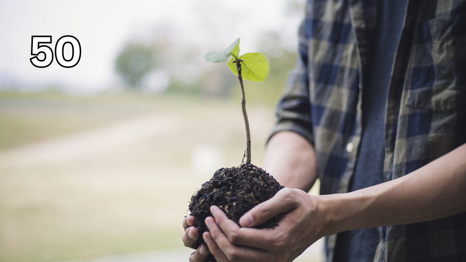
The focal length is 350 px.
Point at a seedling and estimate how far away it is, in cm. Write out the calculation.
Location: (243, 71)
Opposite edges: (236, 39), (250, 163)
Span in the image = √((250 − 236)² + (163 − 39)²) = 125 px
Actual span ≈ 14.6 cm
Depth = focal length × actual span ÷ span in the image = 350 × 14.6 ÷ 125 = 40.9 cm
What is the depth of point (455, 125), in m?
0.42
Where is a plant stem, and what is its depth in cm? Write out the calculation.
Location: (245, 112)
Opposite edges: (238, 60), (250, 163)
Span in the image = √((250 − 238)² + (163 − 60)²) = 104 px
Actual span ≈ 11.9 cm
Depth = focal length × actual span ÷ span in the image = 350 × 11.9 ÷ 104 = 40.0 cm
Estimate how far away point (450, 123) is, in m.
0.41
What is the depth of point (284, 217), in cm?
33.5
